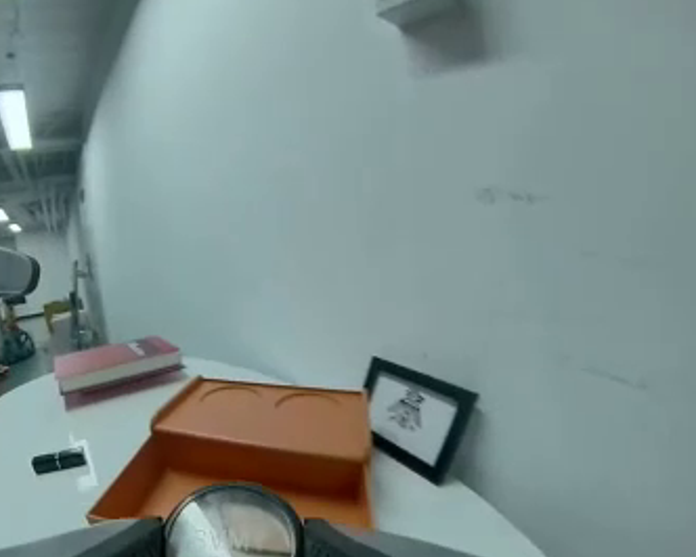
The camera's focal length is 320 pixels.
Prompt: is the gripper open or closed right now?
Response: closed around a round object

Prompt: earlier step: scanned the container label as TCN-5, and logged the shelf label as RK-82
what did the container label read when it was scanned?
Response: the container label read TCN-5.

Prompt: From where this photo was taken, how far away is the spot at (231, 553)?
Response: about 0.069 metres

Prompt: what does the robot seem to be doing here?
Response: moving a round, shiny object at the open box

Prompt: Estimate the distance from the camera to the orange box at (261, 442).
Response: about 0.282 metres

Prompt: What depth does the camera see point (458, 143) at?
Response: about 0.382 metres

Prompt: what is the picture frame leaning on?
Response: the wall

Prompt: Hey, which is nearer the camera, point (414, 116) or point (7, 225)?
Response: point (414, 116)

